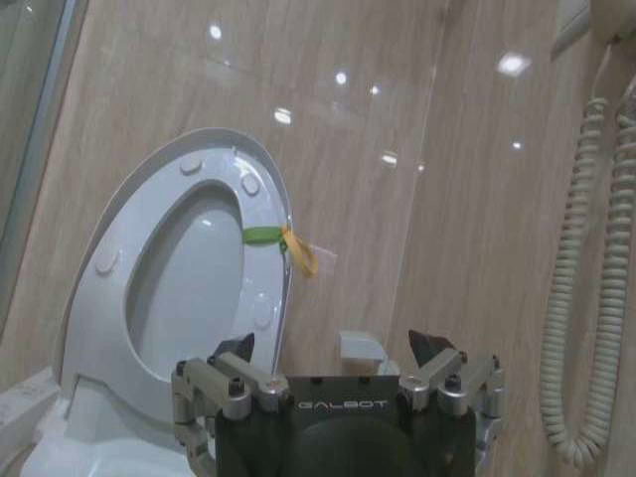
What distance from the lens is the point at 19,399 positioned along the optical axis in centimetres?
50.5

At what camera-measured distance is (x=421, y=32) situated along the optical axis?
102.1 cm

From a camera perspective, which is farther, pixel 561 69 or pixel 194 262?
pixel 194 262

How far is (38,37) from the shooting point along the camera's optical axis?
2.828 ft

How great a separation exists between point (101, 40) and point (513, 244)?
45.28 inches

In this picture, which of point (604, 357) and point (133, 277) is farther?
point (133, 277)

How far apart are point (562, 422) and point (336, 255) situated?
0.665 metres

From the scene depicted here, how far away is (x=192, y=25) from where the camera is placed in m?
0.967

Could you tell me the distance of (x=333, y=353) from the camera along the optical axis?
2.902 ft

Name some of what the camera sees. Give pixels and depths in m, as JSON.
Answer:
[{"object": "lid", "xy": [179, 269], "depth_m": 0.650}]

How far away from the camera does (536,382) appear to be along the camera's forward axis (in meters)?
0.341

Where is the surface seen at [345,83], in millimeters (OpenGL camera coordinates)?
(73, 369, -984)

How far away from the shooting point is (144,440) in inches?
20.71

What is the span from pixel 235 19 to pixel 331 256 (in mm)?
619

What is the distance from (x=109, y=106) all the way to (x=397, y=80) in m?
0.861

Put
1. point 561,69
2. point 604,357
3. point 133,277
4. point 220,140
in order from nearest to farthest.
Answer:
point 604,357, point 561,69, point 133,277, point 220,140

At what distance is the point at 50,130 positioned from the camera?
35.65 inches

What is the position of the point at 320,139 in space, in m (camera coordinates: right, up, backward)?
(-0.003, 0.236, -0.965)
